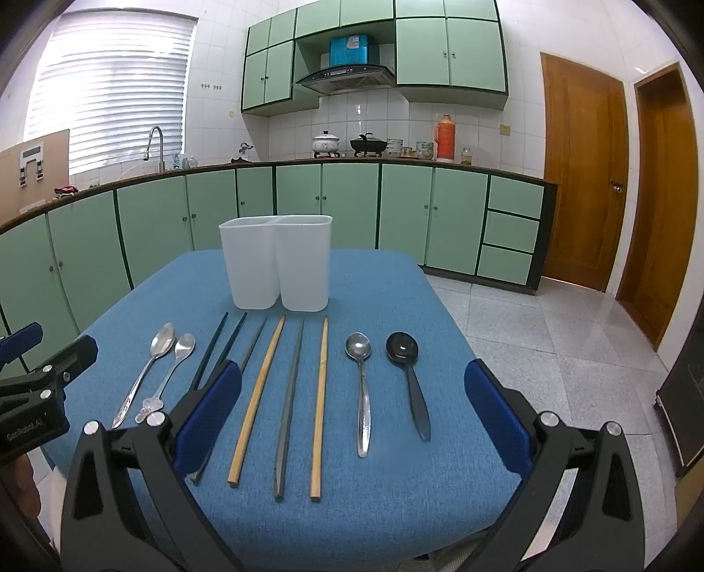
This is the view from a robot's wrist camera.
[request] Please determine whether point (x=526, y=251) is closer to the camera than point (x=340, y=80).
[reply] Yep.
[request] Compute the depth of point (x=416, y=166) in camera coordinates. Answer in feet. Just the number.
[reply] 5.3
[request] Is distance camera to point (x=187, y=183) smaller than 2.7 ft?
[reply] Nope.
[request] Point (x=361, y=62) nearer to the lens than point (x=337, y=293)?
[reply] Nope.
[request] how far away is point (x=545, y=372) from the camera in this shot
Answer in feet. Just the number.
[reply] 3.0
